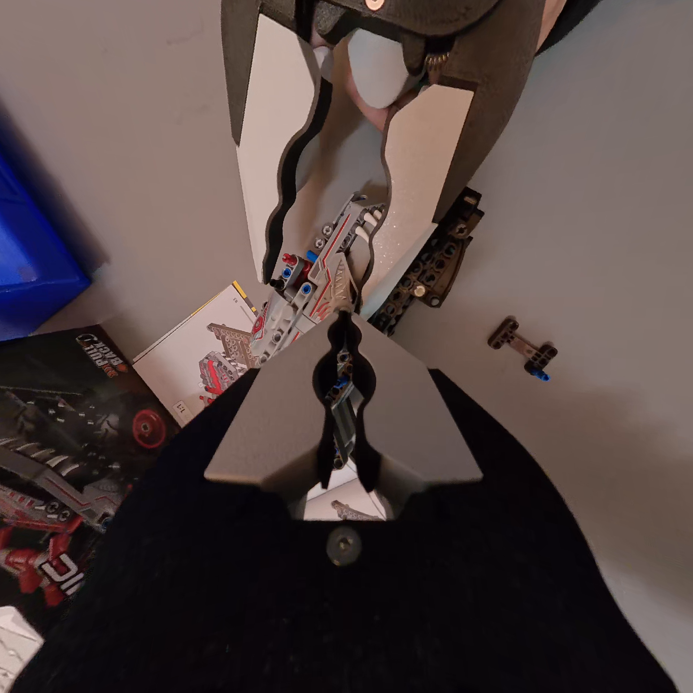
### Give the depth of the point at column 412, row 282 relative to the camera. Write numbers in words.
One hundred fifty-nine millimetres

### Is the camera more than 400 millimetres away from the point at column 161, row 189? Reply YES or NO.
NO

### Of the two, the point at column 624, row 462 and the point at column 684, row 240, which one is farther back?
The point at column 624, row 462

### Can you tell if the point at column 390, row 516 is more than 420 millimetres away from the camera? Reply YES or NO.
NO

